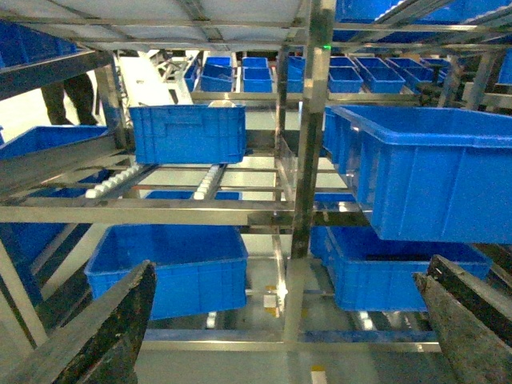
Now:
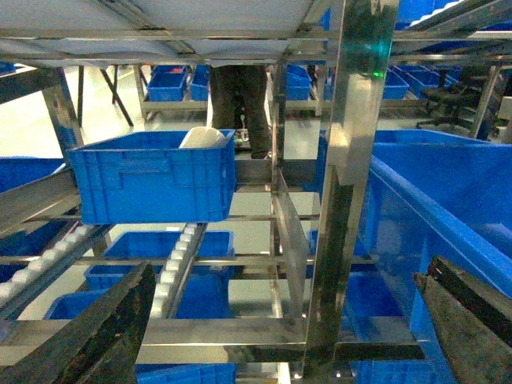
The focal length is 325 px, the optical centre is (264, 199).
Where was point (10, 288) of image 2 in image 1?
[102, 188]
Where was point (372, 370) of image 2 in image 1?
[345, 270]
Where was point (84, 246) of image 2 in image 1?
[136, 179]
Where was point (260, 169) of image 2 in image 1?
[265, 137]
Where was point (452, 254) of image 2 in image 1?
[371, 140]
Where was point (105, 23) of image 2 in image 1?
[175, 15]
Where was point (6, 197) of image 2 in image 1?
[75, 147]
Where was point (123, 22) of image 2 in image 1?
[187, 14]
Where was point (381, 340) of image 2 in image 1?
[340, 210]
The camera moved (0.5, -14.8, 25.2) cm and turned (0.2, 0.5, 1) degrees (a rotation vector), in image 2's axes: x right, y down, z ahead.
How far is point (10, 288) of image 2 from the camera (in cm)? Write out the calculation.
Match in image 1: (102, 188)
Lens distortion: small
With the camera's turn undone = (102, 188) rotated by (-0.2, -0.5, -1) degrees = (98, 192)
Parallax in y = 192 - 288 = -96 px
Pixels from centre = 192 - 199 = -7 px
Depth = (focal length * move down - pixels from centre * move ahead) / parallax = (325 * (-14.8) - (-7) * 25.2) / (-96) = (-4810 - (-176.4)) / (-96) = -4633.6 / (-96) = 48.3 cm
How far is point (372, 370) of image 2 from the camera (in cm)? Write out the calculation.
Match in image 1: (345, 270)
Lens distortion: small
With the camera's turn undone = (345, 270) rotated by (-0.2, -0.5, -1) degrees = (343, 270)
Parallax in y = 270 - 370 = -100 px
Pixels from centre = 270 - 199 = 71 px
Depth = (focal length * move down - pixels from centre * move ahead) / parallax = (325 * (-14.8) - 71 * 25.2) / (-100) = (-4810 - 1789.2) / (-100) = -6599.2 / (-100) = 66.0 cm
